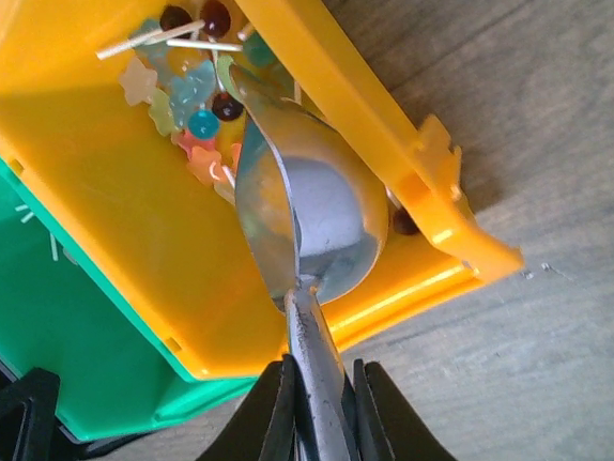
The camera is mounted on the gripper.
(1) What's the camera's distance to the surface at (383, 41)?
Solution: Approximately 0.165 meters
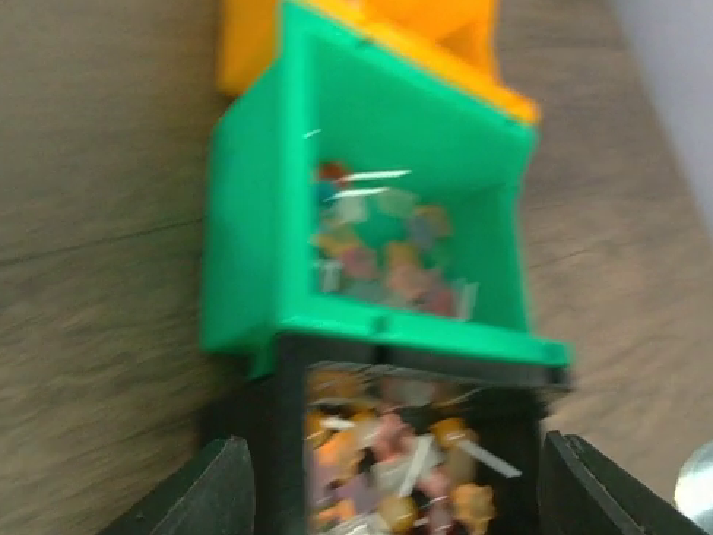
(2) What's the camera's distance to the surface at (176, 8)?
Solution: Approximately 0.270 meters
